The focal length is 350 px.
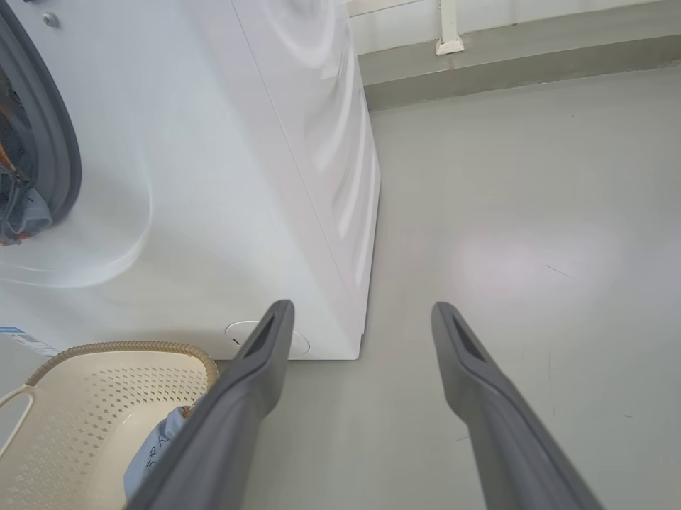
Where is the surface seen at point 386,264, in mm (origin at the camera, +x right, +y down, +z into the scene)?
(77, 17, 583)

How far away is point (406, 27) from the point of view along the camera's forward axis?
981 mm

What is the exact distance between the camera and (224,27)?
20.4 centimetres

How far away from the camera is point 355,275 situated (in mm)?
465

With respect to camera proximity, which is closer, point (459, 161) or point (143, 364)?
point (143, 364)

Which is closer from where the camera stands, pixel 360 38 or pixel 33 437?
pixel 33 437

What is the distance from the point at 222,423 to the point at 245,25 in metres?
0.243

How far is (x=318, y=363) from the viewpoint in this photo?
1.611ft

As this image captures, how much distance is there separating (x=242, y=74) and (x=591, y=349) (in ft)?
1.515

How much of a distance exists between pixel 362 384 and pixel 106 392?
13.79 inches

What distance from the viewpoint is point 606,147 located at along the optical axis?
2.078ft

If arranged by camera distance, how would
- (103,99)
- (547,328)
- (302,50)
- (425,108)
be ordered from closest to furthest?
(103,99) → (302,50) → (547,328) → (425,108)

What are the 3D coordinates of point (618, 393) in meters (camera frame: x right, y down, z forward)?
(0.302, 0.151, 0.363)

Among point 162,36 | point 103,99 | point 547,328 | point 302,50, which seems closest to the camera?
point 162,36

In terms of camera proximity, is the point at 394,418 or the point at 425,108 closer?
the point at 394,418

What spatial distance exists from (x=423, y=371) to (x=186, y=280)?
30.0 cm

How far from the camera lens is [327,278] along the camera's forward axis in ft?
1.168

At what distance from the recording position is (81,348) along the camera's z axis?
446mm

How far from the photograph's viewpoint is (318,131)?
35.5 centimetres

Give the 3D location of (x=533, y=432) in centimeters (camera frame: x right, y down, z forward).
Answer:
(3.5, 3.2, 6.1)

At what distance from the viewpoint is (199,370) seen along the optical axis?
0.413m

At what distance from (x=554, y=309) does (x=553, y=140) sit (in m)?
0.415

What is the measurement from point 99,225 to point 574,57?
3.322 ft
